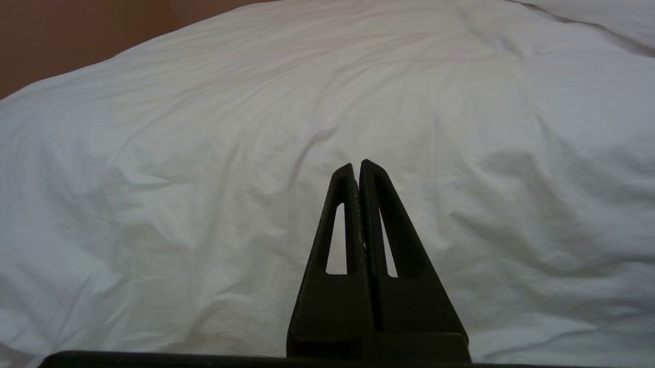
[request] What's the z-distance of point (504, 48) from the camera? Tell me briefly.
[reply] Estimated at 0.625 meters.
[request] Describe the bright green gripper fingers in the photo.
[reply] The gripper fingers are actually black, with long openings in them.
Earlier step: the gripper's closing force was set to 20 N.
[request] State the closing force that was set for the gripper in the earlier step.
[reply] The gripper's closing force was set to 20 N.
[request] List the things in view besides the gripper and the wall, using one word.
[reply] Bedding
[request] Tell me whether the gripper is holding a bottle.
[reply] No, it isn't.
